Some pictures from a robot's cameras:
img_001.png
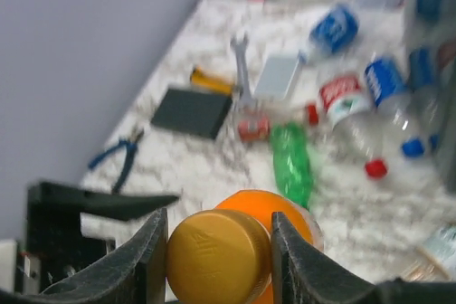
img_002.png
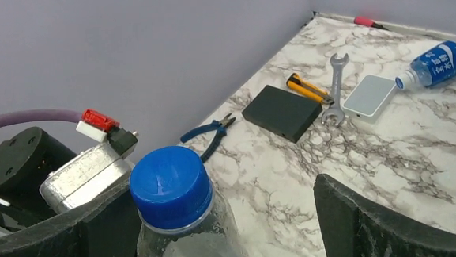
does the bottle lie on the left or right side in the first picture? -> Right
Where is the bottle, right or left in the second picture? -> Right
